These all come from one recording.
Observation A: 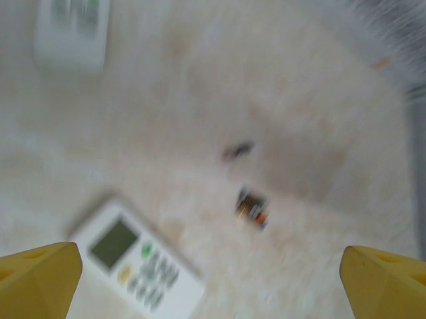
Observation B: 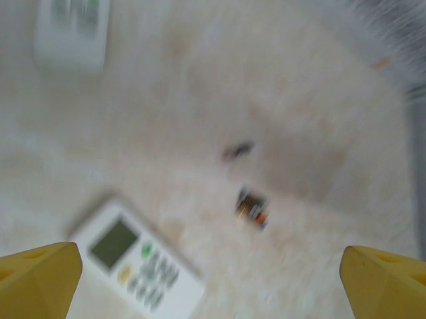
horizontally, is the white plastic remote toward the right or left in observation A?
left
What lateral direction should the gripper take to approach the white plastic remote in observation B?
left
